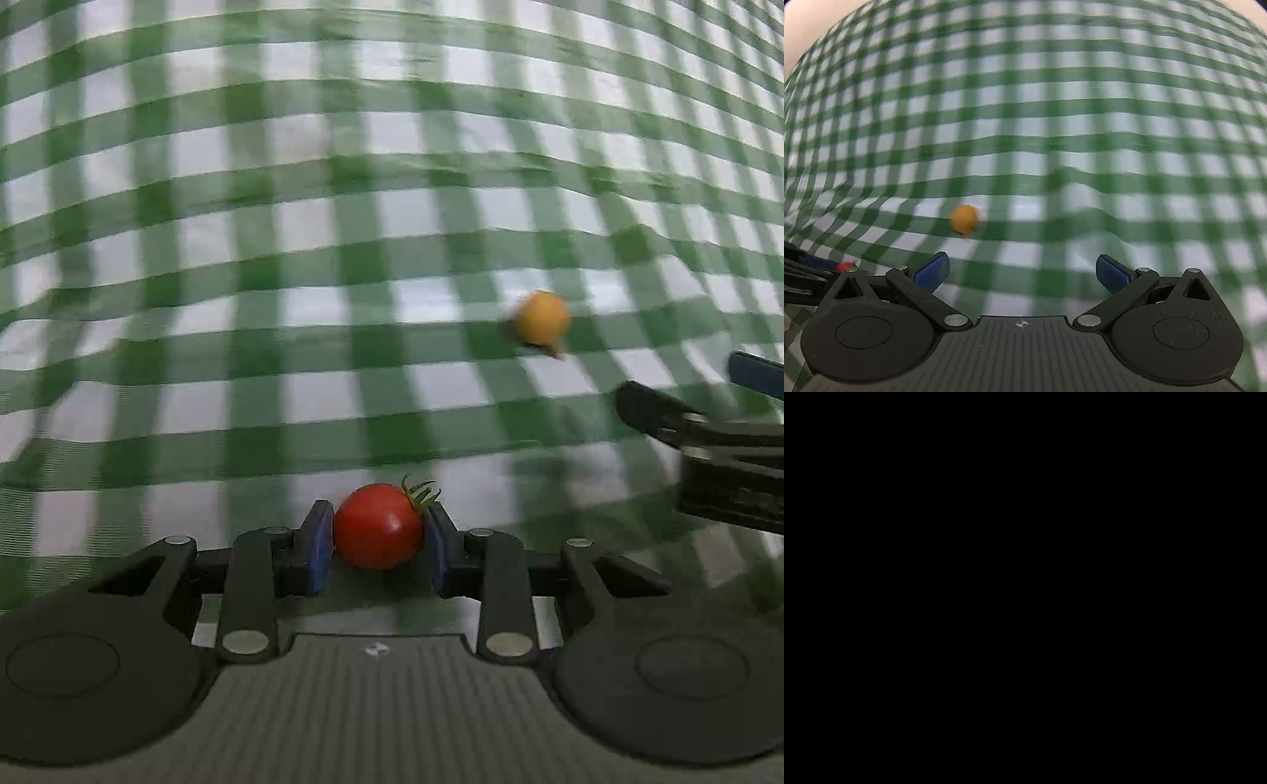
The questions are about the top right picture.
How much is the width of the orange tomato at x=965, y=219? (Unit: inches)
1.2

